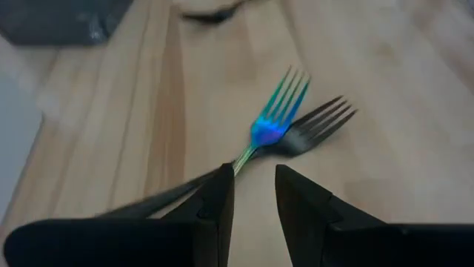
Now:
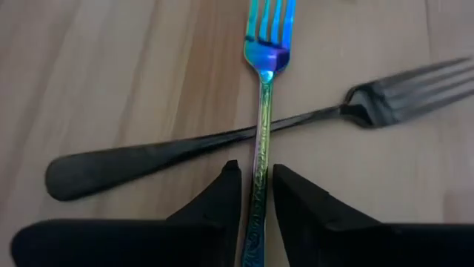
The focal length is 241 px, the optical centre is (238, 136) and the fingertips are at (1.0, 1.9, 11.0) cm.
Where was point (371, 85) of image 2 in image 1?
[287, 129]
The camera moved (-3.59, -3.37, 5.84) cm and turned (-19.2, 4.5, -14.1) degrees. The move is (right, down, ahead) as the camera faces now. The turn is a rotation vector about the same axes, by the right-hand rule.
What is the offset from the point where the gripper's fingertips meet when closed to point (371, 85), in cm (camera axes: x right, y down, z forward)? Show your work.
Match in image 1: (287, 129)
Lens distortion: small
With the camera's turn undone = (287, 129) rotated by (19.2, -4.5, 14.1) degrees = (280, 57)
Shift in x = 280 − 371 = -91 px
Pixels from centre = 280 − 238 = 42 px
Depth = (focal length × move right − pixels from centre × move ahead) / shift = (241 × (-3.59) − 42 × 5.84) / (-91) = (-865.19 − 245.28) / (-91) = -1110.47 / (-91) = 12.2 cm
Right of the camera = (x − centre x) × depth / focal length = (371 − 238) × 12.2 / 241 = 6.7 cm
Down from the camera = (y − centre y) × depth / focal length = (85 − 136) × 12.2 / 241 = -2.6 cm
Offset = (right, down, depth) − fingertips = (6.7, -2.6, 12.2) − (1.0, 1.9, 11.0) = (5.7, -4.5, 1.2) cm
Between the fingers? no
